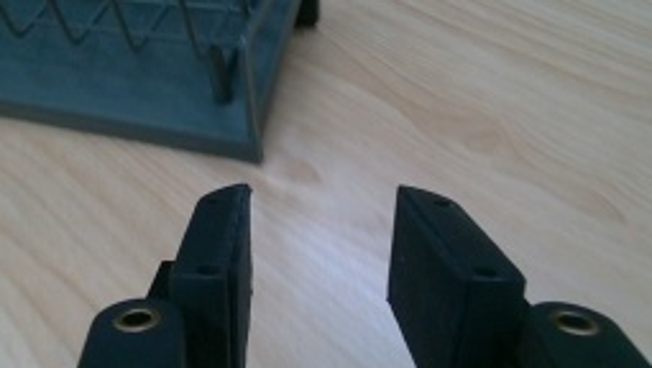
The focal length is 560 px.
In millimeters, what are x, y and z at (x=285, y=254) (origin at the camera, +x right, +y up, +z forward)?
(-15, -26, 205)

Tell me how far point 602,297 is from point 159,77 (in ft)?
0.630

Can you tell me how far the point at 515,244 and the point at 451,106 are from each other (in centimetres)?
7.2

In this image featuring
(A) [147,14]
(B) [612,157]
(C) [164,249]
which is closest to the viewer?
(C) [164,249]

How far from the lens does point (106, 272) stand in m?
0.201

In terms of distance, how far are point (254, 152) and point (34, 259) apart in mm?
96

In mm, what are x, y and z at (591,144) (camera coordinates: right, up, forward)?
(106, 16, 234)

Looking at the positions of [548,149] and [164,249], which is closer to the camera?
[164,249]

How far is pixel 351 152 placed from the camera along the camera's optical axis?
9.21 inches

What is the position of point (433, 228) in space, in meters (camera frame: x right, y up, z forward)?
(0.017, -0.007, 0.090)

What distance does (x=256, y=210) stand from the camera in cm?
21.8

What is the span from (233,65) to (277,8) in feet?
0.128

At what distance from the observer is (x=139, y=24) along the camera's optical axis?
25.2 cm

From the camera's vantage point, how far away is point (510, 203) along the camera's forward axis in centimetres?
21.7

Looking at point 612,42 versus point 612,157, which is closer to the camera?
point 612,157

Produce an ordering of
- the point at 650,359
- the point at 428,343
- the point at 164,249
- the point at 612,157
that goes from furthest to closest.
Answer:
1. the point at 612,157
2. the point at 164,249
3. the point at 650,359
4. the point at 428,343

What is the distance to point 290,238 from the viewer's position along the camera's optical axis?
0.687ft

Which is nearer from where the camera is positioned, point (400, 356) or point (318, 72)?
point (400, 356)

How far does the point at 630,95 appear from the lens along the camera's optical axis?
0.820 ft

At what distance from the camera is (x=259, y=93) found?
9.07 inches

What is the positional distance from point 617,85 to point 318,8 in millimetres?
141

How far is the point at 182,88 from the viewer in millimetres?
238

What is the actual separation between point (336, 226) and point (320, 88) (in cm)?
7.5
